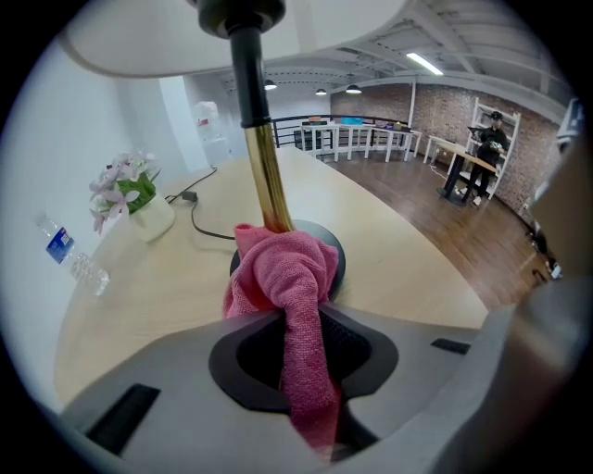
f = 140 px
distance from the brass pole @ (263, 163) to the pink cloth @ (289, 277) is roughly 7.9 cm
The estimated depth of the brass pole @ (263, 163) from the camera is 7.9 cm.
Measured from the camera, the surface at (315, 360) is 7.6 cm away.
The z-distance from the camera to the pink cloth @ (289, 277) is 9.8 cm.
